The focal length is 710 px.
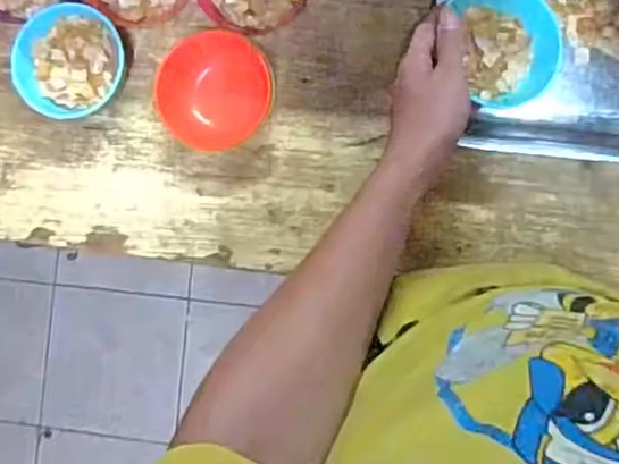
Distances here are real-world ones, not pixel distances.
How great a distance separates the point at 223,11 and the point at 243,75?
70 mm

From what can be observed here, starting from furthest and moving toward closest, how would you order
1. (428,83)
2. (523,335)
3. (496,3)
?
(496,3) > (428,83) > (523,335)

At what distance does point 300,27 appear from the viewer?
0.691 m

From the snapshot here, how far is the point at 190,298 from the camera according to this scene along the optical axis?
1.554 meters

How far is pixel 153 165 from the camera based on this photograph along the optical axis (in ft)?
2.382

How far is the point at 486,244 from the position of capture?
2.240 feet

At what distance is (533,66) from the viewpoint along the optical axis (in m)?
0.613

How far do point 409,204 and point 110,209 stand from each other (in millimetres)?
354

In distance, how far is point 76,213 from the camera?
0.746 meters

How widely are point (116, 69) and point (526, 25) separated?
394mm

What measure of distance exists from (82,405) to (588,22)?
1.308 meters

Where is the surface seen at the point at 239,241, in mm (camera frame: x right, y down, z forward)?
(-70, 7, 718)

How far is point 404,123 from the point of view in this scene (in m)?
0.521

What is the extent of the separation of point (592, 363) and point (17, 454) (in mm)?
1481

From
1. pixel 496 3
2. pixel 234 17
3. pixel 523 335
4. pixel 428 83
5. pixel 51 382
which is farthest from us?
pixel 51 382

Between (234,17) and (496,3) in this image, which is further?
(234,17)

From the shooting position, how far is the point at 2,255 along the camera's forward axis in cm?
155.7

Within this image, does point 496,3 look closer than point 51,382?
Yes

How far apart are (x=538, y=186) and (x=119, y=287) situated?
3.520 ft

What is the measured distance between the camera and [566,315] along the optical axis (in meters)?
0.401

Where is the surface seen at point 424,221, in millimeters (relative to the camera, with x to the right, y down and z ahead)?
(111, -11, 687)

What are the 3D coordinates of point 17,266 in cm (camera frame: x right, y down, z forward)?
(-62.5, 6.7, 155.8)

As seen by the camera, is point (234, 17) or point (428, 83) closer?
point (428, 83)
